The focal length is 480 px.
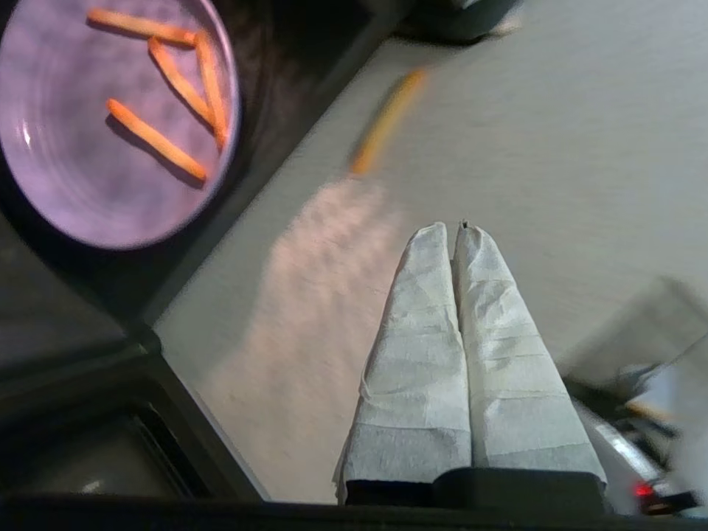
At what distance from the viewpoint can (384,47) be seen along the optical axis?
1.179 feet

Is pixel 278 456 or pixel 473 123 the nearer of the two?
pixel 473 123

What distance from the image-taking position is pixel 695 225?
10.99 inches

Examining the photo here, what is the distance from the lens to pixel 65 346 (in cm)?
36.6

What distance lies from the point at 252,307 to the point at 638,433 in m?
0.315

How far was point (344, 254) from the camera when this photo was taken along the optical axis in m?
0.389

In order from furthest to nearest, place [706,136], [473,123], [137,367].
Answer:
[137,367], [473,123], [706,136]

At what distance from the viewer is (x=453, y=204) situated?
351 mm

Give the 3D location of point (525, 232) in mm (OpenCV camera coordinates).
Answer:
(121, -23, 326)

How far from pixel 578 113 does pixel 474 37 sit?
9.1cm

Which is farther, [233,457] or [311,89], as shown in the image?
[233,457]

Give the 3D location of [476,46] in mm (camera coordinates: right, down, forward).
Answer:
(87, -155, 329)

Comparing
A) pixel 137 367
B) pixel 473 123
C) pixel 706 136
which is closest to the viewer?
pixel 706 136

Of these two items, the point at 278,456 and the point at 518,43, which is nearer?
the point at 518,43

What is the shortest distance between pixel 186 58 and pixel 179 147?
62 millimetres

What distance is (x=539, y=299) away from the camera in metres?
0.324

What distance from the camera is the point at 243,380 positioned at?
433 mm

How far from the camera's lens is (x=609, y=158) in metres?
0.296

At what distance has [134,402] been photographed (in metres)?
0.385

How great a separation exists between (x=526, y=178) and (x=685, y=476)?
23.0 centimetres

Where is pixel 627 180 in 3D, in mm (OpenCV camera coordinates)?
(178, -56, 293)

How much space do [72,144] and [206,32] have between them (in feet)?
0.471

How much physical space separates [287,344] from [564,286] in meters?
0.231
